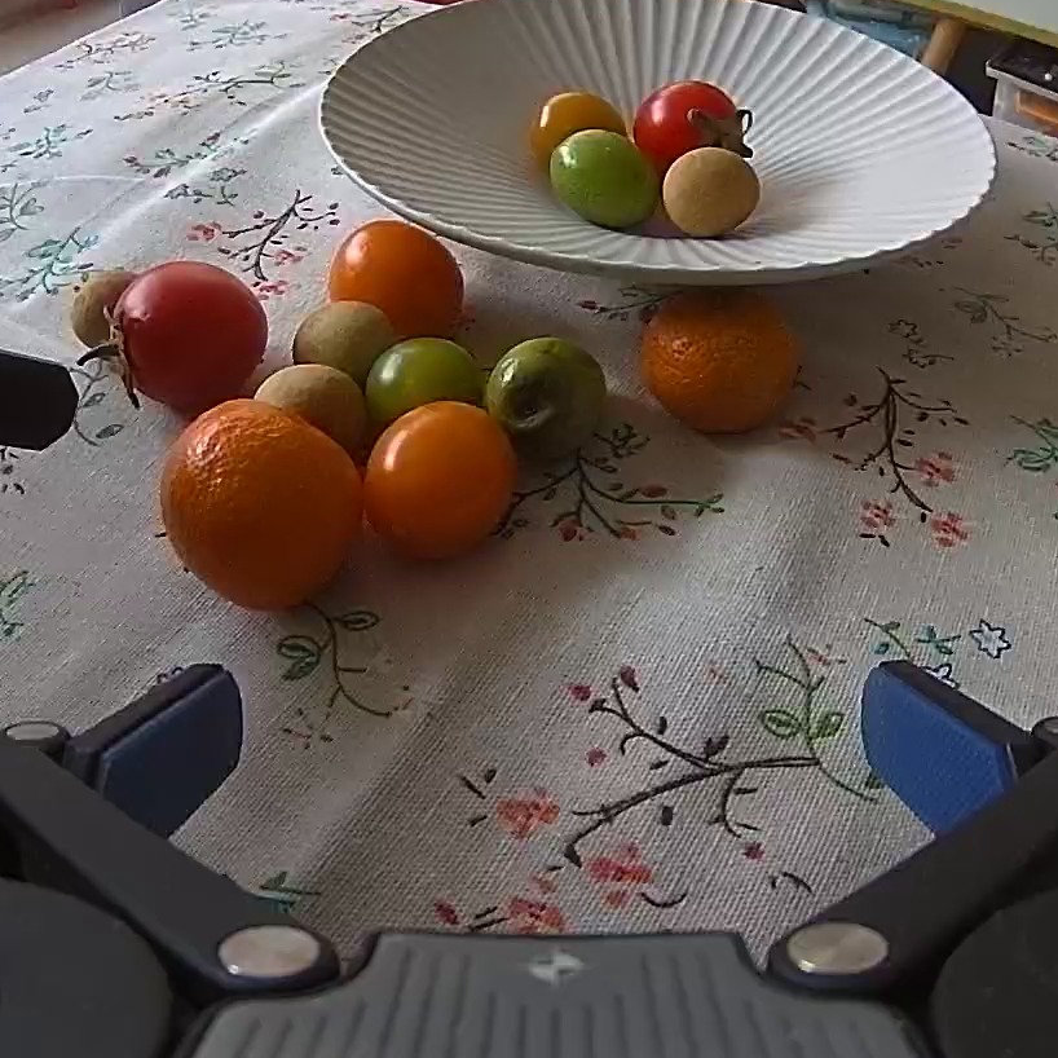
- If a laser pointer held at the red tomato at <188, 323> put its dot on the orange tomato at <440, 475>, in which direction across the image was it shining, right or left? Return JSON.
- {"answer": "right"}
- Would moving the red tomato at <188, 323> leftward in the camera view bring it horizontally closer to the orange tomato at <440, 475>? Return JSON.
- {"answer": "no"}
